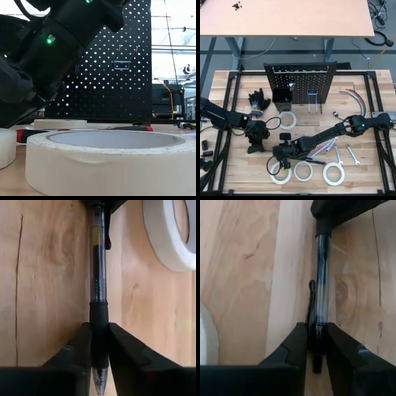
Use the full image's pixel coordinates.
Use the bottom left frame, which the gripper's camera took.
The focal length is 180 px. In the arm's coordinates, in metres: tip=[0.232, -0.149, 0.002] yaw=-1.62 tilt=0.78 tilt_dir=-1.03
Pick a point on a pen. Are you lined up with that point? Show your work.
Pen: pixel (97, 281)
Spot straight below the gripper: (91, 328)
Gap right in the image ≈ -0.008 m, after correcting for the viewing angle (in raw pixels, the point is right of the landing spot)
Gap up in the image ≈ 0.029 m
Image right, in the arm's axes = (cos(yaw), sin(yaw)) = (cos(-1.62), sin(-1.62)) = (-0.049, -0.999)
Image up, in the arm's axes = (-sin(yaw), cos(yaw)) = (0.999, -0.049)
Move = gap right × image right + gap up × image up = -0.008 × (-0.049, -0.999) + 0.029 × (0.999, -0.049) = (0.029, 0.007) m
Target = tip + move = (0.232, -0.149) + (0.029, 0.007) = (0.261, -0.142) m
Length of the move = √(0.029² + 0.007²) = 0.030 m
Lined up (within 0.02 m)? 0.030 ≥ 0.02, so no
